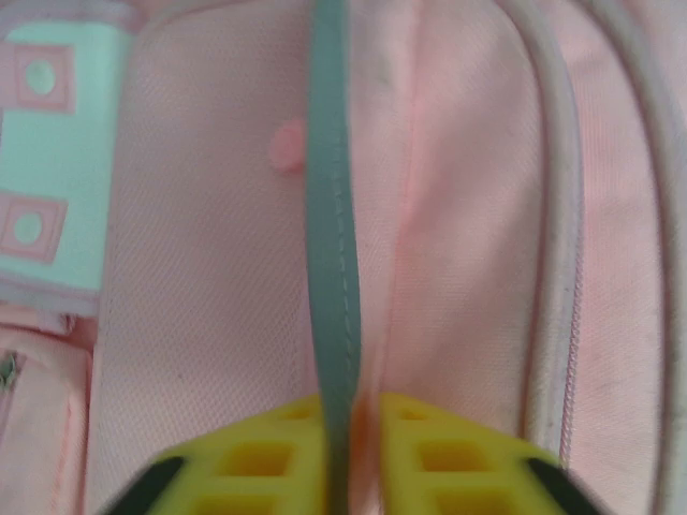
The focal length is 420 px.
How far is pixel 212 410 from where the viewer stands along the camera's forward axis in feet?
0.35

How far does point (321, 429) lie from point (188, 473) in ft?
0.07

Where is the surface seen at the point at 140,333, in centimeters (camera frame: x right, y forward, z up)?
(-5.6, 11.2, -2.0)

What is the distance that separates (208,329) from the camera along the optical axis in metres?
0.11

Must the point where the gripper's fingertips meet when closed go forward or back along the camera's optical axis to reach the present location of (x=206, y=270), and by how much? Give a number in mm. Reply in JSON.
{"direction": "forward", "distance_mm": 18}

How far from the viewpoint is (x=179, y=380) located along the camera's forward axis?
4.26 inches

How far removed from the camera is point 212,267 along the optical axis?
0.365ft

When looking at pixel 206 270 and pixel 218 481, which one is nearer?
pixel 218 481

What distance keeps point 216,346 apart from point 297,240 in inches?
1.35

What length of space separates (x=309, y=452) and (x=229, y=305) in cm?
5.4

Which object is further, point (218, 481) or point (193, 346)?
point (193, 346)

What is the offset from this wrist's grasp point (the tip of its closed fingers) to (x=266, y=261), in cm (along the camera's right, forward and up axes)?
(-2.3, 1.7, 3.4)

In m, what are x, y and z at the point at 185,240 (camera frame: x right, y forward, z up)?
(-0.044, 0.113, 0.005)

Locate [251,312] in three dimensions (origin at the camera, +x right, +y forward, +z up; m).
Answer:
(-0.025, 0.109, -0.014)

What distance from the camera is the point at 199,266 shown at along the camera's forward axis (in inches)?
4.40

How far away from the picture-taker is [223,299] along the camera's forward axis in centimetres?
11.0

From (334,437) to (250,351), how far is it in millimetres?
39

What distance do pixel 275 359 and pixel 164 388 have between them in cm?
3.0

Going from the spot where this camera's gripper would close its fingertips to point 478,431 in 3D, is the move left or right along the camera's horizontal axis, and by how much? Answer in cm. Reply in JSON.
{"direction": "right", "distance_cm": 2.1}

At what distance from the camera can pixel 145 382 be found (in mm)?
110

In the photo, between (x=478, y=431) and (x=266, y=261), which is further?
(x=266, y=261)

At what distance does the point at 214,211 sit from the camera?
0.371 ft

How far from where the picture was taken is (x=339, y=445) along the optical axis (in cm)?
7.6

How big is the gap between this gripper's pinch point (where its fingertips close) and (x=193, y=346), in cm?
4.6
